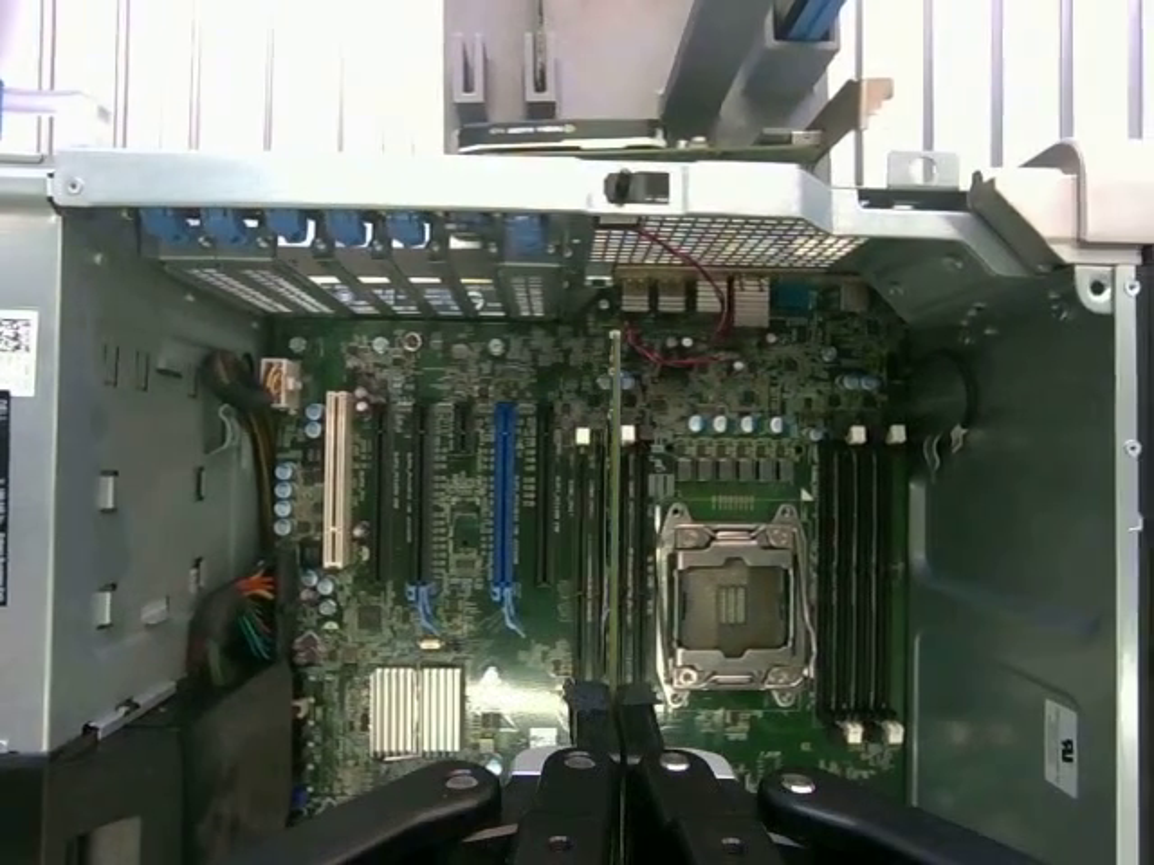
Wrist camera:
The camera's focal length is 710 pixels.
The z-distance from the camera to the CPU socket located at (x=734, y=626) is 36 cm.
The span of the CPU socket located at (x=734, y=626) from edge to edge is 8 cm.
